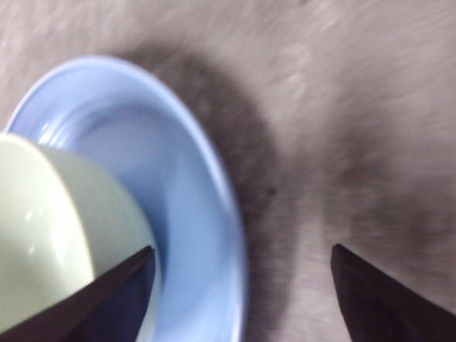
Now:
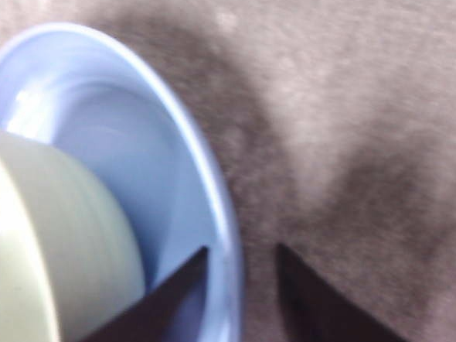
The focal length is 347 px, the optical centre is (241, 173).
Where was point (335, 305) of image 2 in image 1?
on the gripper
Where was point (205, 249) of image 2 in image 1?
on the gripper
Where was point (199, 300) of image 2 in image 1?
on the gripper
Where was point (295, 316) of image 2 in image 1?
on the gripper
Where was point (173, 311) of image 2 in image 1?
on the gripper
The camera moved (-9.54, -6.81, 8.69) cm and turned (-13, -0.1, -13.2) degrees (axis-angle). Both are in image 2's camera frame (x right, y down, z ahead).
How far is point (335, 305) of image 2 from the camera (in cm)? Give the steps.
Same point in image 1: it moves with the camera, so can't triangulate
Depth by eye: about 8.1 cm
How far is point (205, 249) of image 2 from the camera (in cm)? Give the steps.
Same point in image 1: it moves with the camera, so can't triangulate
Depth by eye: about 11.6 cm
